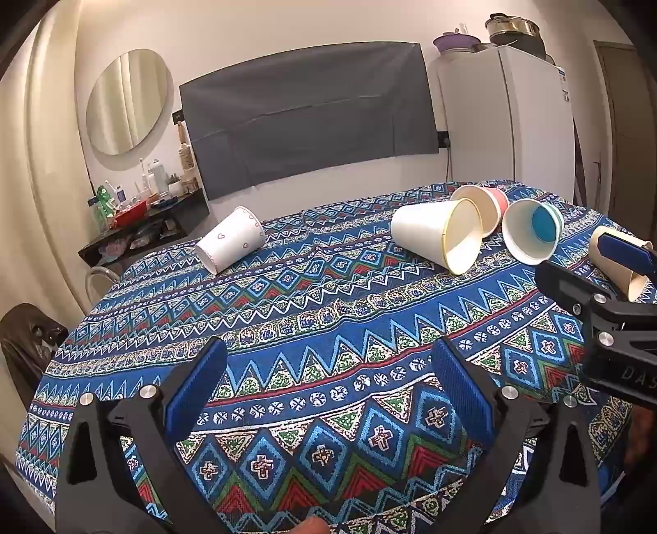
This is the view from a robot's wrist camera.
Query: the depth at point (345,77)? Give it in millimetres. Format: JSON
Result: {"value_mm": 896}
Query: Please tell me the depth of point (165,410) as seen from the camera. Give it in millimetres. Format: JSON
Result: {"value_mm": 57}
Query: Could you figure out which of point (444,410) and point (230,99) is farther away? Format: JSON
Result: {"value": "point (230,99)"}
